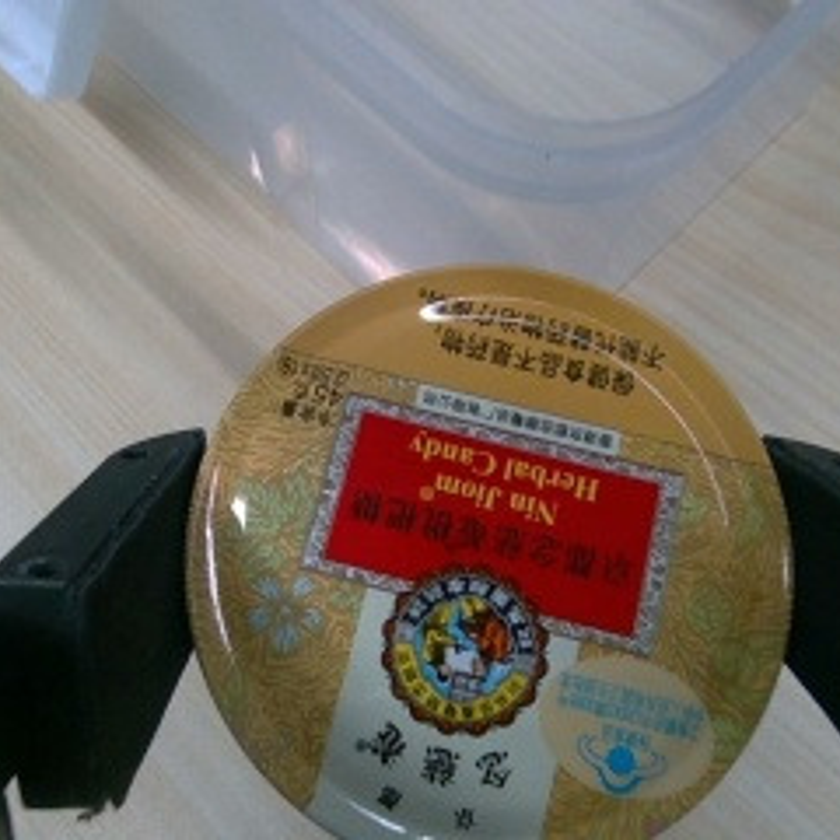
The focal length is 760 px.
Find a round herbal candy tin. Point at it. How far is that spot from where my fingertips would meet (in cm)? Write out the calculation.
Where the fingertips would meet: at (461, 464), depth ~ 11.2 cm
Round herbal candy tin: at (488, 579), depth ~ 7.4 cm
Forward = object depth - fingertip depth = 7.4 - 11.2 = -3.8 cm
Right of the fingertips ~ 0.0 cm
Down from the fingertips ~ 0.9 cm
Straight-line distance = sqrt(forward**2 + right**2 + down**2) = sqrt((-3.8)**2 + 0.0**2 + 0.9**2) = 3.9 cm
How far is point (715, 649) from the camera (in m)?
0.07
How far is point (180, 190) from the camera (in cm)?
23.8
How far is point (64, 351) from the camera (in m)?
0.22
